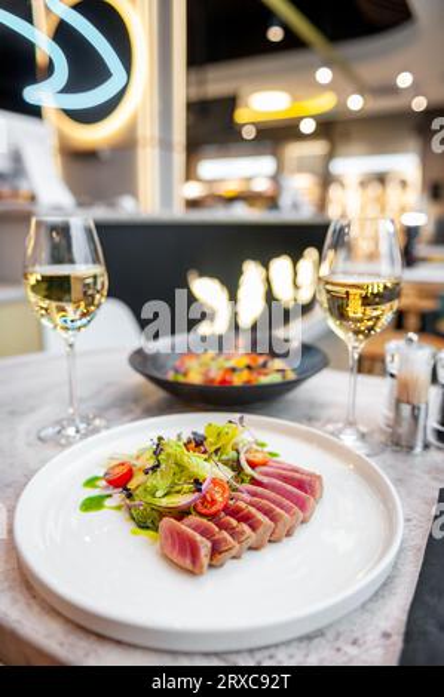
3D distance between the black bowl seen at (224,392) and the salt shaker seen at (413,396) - 19 cm
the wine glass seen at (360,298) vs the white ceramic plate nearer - the white ceramic plate
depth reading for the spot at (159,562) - 52 cm
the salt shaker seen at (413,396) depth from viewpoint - 72 cm
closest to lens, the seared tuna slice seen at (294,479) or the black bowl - the seared tuna slice
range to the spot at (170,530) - 53 cm
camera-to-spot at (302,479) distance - 60 cm
